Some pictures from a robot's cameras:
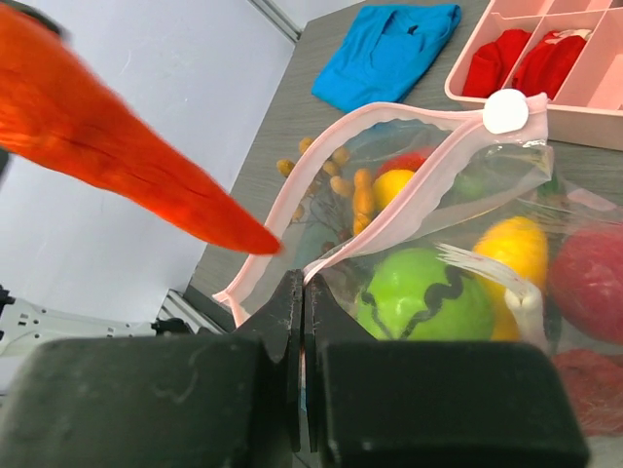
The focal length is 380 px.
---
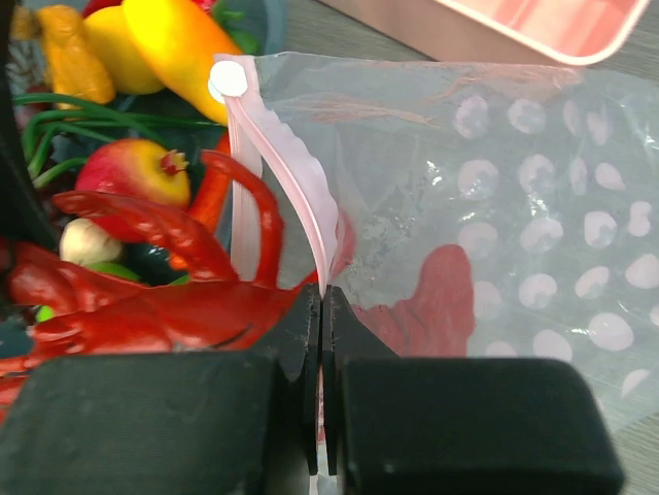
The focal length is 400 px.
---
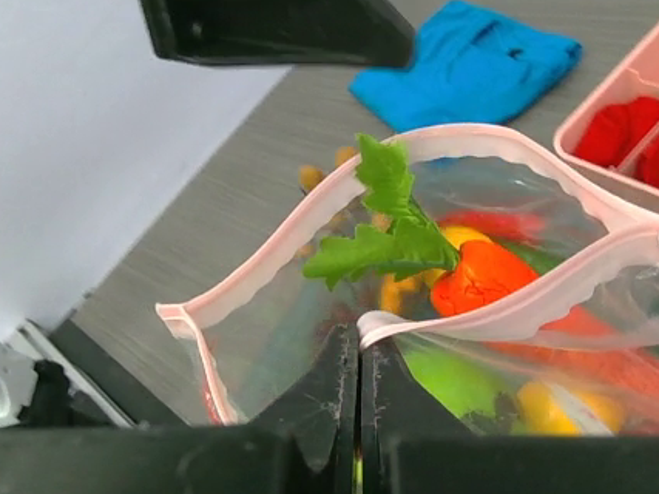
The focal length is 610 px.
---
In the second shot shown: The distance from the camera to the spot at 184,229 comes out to 6.1 inches.
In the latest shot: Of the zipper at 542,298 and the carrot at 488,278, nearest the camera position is the zipper.
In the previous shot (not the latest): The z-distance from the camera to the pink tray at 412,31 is 12.4 inches.
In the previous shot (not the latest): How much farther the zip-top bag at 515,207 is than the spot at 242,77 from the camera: 7.5 inches.
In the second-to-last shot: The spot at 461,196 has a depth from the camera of 13.4 inches.
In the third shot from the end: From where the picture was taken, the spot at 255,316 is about 3.8 inches away.
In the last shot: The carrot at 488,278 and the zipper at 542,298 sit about 2.4 inches from each other.
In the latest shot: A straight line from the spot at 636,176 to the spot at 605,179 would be 1.3 inches long.
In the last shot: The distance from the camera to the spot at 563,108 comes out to 25.7 inches.
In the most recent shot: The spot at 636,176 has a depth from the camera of 19.4 inches.
